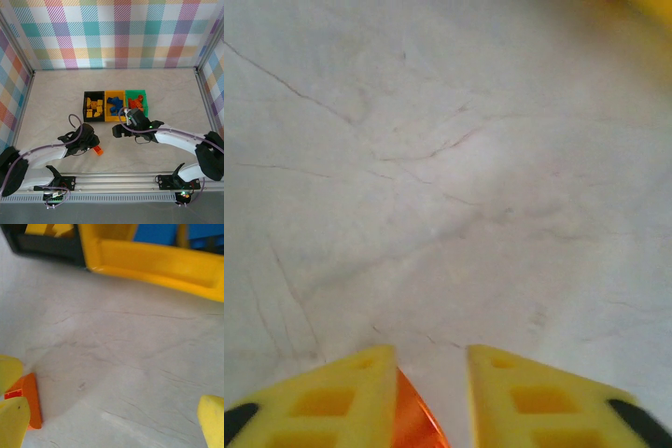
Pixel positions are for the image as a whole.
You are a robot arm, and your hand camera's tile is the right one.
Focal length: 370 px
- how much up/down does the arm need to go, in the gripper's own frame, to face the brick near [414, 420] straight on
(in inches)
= 0.8 down
